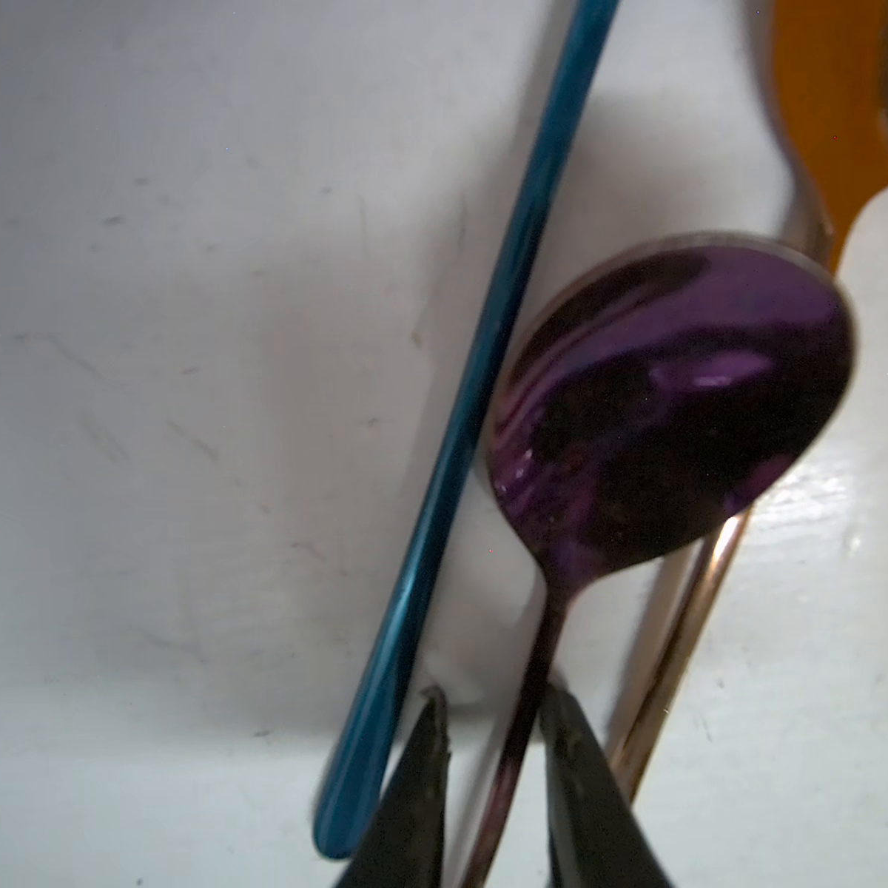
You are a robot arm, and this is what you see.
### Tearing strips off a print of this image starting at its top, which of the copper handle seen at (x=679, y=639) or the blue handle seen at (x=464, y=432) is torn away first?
the blue handle

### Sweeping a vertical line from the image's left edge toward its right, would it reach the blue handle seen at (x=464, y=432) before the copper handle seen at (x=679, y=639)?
yes

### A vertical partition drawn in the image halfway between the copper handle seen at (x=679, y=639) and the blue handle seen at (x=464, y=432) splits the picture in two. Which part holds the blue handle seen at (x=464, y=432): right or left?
left

